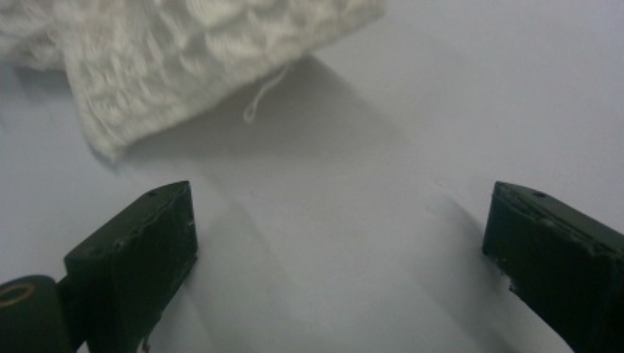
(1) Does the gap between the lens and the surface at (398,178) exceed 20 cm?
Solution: No.
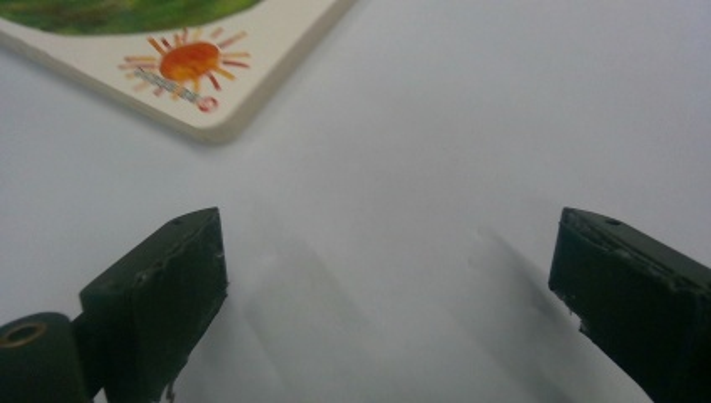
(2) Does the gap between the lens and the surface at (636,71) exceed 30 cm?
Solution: No.
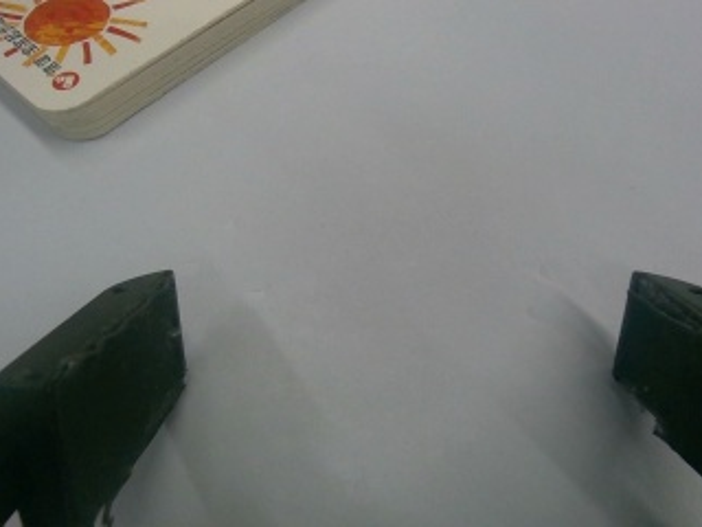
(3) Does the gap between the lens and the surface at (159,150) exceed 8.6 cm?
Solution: Yes.
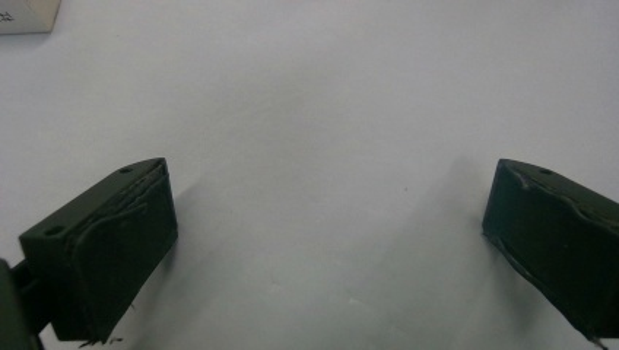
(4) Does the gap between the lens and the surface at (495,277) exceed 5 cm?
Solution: Yes.
